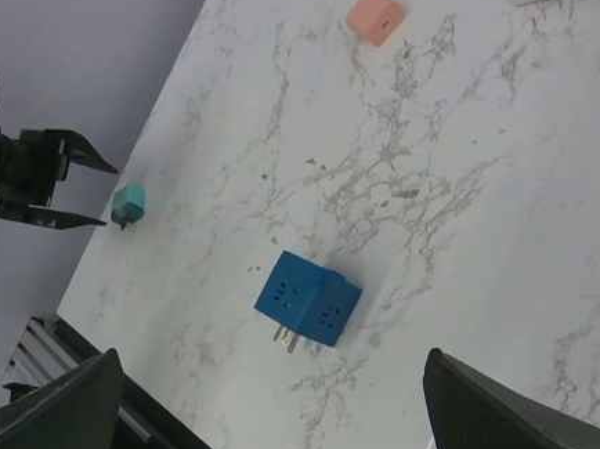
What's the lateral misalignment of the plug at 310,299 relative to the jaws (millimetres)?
30 mm to the right.
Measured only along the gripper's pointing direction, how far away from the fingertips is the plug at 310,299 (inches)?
7.9 in forward.
